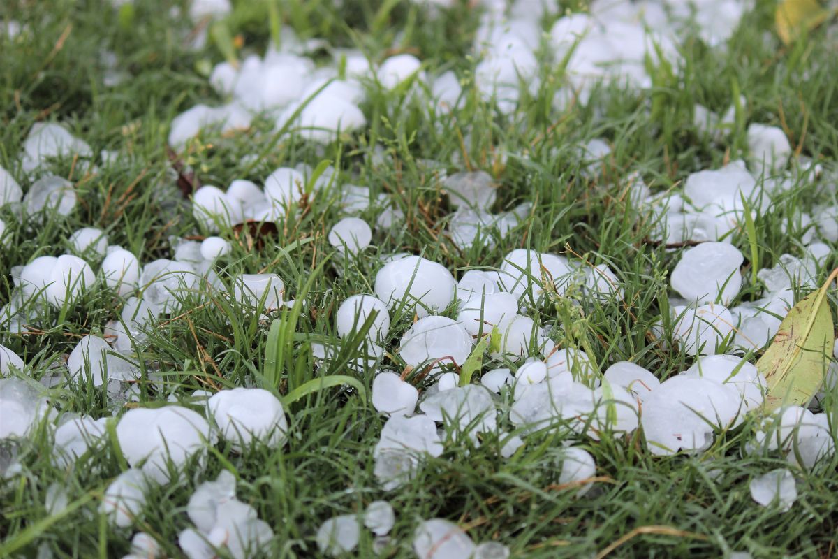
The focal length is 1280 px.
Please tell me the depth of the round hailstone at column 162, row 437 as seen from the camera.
0.315 metres
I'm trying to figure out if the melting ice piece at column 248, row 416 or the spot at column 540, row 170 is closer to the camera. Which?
The melting ice piece at column 248, row 416
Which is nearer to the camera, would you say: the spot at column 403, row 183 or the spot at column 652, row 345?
The spot at column 652, row 345
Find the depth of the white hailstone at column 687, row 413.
0.329 metres
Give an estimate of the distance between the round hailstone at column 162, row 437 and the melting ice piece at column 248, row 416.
0.022 metres
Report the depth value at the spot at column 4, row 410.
0.331 metres
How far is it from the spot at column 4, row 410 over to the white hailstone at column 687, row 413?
0.177 metres
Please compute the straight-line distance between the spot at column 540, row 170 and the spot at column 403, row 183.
0.047 metres
